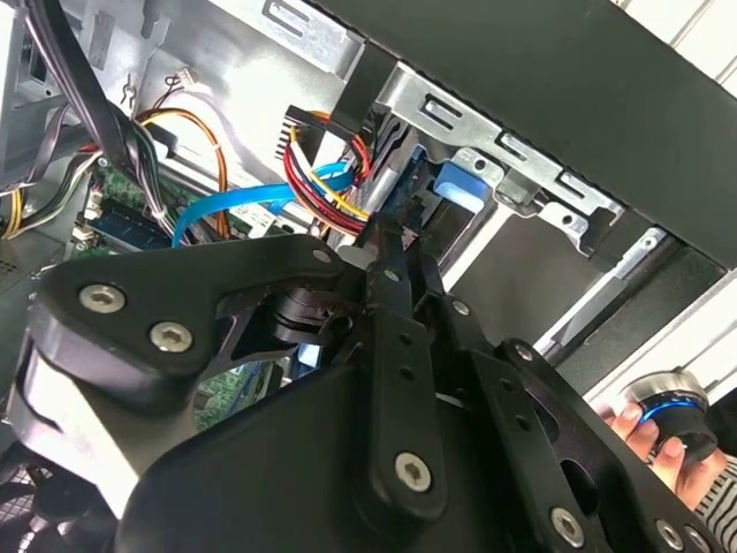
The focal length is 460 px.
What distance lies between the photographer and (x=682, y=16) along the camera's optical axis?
0.855 feet

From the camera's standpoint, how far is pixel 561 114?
120 mm

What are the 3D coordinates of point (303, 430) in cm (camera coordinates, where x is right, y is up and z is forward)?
(-1.0, -2.4, 7.0)

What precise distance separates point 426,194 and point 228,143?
194mm

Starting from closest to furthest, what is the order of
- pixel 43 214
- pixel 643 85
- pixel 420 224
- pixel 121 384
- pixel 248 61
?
1. pixel 121 384
2. pixel 643 85
3. pixel 420 224
4. pixel 248 61
5. pixel 43 214

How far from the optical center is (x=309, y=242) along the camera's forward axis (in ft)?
0.374

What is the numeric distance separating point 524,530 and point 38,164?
0.257 meters

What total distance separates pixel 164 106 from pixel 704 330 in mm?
435

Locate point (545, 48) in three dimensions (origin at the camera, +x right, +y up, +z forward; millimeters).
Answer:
(44, 56, 112)

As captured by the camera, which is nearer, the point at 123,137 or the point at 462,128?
the point at 462,128

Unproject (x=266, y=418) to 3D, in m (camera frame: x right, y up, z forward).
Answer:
(-0.015, -0.022, 0.069)

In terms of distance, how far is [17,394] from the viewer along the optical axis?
73 millimetres

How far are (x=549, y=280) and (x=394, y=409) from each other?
0.155m

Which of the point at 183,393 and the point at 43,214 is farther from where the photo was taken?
the point at 43,214

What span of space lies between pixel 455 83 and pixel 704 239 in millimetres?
89

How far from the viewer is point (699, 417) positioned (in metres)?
0.367

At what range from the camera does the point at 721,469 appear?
0.378 metres

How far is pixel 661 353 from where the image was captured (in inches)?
14.90

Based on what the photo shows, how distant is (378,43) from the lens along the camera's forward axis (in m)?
0.114

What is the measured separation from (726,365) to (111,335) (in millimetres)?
471

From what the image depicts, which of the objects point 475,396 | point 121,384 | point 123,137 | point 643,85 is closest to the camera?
point 121,384

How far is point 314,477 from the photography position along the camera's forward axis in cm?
6.4

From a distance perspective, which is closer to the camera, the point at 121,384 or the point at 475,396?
the point at 121,384
